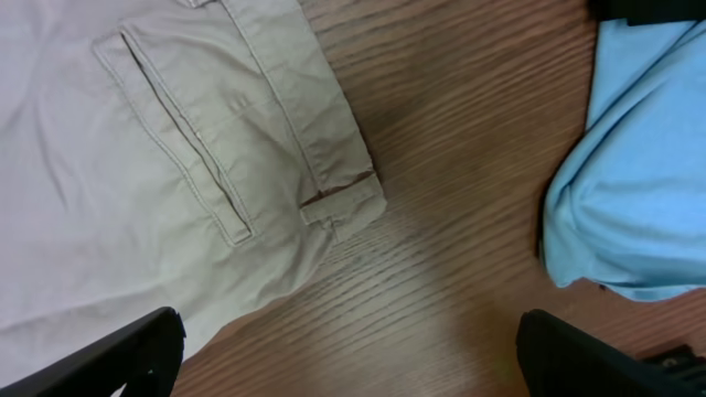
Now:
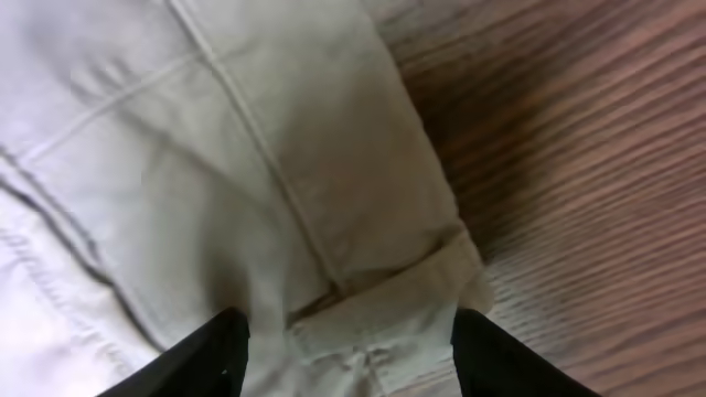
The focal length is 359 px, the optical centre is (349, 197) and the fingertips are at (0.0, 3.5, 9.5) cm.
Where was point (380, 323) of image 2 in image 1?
[338, 208]
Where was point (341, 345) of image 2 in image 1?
[322, 217]
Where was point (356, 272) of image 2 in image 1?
[329, 187]
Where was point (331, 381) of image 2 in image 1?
[316, 234]
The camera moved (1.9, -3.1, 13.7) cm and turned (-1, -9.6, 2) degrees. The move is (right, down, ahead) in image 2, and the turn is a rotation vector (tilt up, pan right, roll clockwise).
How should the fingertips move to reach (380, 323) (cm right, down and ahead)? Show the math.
Match in image 1: (338, 208)
Lens distortion: small
Without the rotation = (338, 208) rotated by (1, 9.6, -2) degrees = (399, 201)
Shift in y = 201 - 323 = -122 px
Pixels from centre = 201 - 197 = 4 px
Depth = (focal length * move down - pixels from centre * move ahead) / shift = (359 * (-3.1) - 4 * 13.7) / (-122) = (-1112.9 - 54.8) / (-122) = -1167.7 / (-122) = 9.6 cm
Right of the camera = (x - centre x) * depth / focal length = (380 - 349) * 9.6 / 359 = 0.8 cm
Down from the camera = (y - centre y) * depth / focal length = (323 - 197) * 9.6 / 359 = 3.4 cm
Offset = (right, down, depth) - fingertips = (0.8, 3.4, 9.6) - (0.0, 3.5, 9.5) = (0.8, -0.1, 0.1) cm
Between the fingers? yes
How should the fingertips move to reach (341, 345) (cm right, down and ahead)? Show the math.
Match in image 1: (322, 217)
Lens distortion: small
Without the rotation = (322, 217) rotated by (1, 9.6, -2) degrees = (383, 211)
Shift in y = 211 - 345 = -134 px
Pixels from centre = 211 - 197 = 14 px
Depth = (focal length * move down - pixels from centre * move ahead) / shift = (359 * (-3.1) - 14 * 13.7) / (-134) = (-1112.9 - 191.8) / (-134) = -1304.7 / (-134) = 9.7 cm
Right of the camera = (x - centre x) * depth / focal length = (341 - 349) * 9.7 / 359 = -0.2 cm
Down from the camera = (y - centre y) * depth / focal length = (345 - 197) * 9.7 / 359 = 4.0 cm
Offset = (right, down, depth) - fingertips = (-0.2, 4.0, 9.7) - (0.0, 3.5, 9.5) = (-0.2, 0.5, 0.2) cm
Between the fingers? yes
